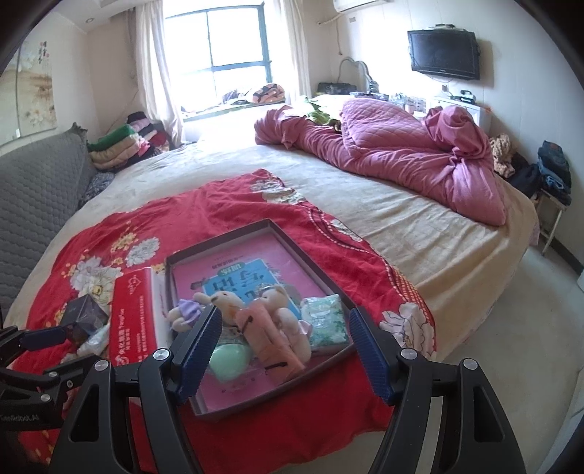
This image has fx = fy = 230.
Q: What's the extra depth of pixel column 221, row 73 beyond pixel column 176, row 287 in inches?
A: 88.2 in
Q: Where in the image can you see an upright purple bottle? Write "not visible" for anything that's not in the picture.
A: not visible
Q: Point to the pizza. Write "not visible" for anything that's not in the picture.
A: not visible
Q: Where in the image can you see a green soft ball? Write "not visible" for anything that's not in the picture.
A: column 230, row 360
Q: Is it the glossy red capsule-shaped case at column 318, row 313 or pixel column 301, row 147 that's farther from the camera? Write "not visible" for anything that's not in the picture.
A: not visible
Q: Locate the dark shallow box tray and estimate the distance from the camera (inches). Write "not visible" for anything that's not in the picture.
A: column 219, row 241, 16.8 in
